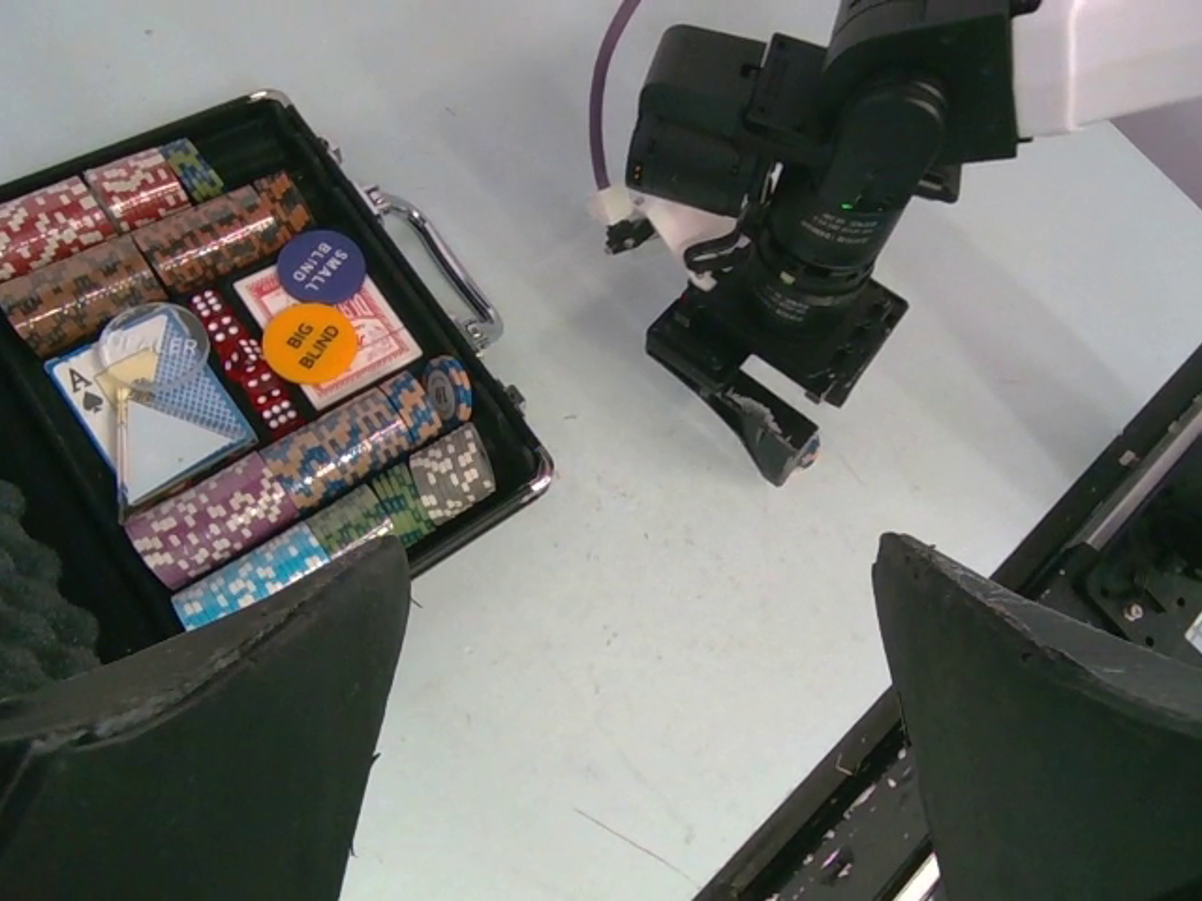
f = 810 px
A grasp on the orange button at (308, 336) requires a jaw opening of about two inches.
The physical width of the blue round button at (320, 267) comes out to two inches.
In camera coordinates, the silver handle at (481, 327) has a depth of nineteen inches.
